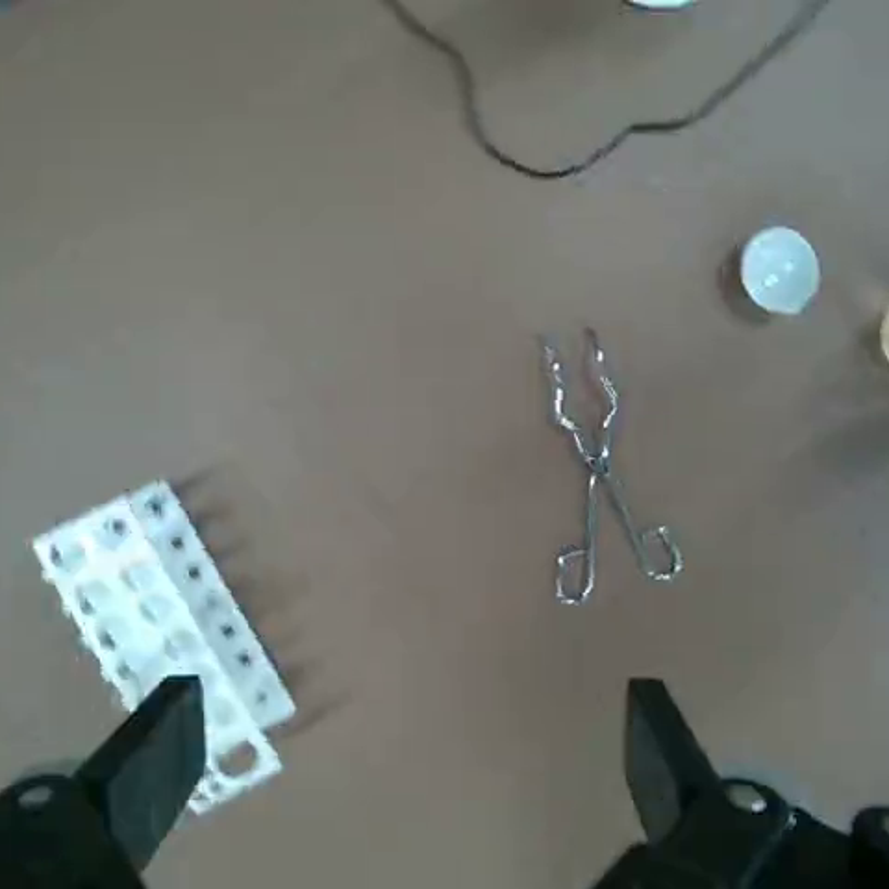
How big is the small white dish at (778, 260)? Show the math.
Real size ~ 7.2 cm
Edges: (750, 240), (810, 300)
Apparent size = sqrt((810 - 750)**2 + (300 - 240)**2) = 85 px
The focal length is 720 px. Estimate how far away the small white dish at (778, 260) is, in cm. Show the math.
Depth = focal length * real size / apparent size = 720 * 7.2 / 85 = 61.0 cm
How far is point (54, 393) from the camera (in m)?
0.560
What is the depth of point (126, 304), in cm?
55.9
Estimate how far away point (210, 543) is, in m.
0.584
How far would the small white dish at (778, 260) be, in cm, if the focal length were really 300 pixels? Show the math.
Depth = focal length * real size / apparent size = 300 * 7.2 / 85 = 25.4 cm
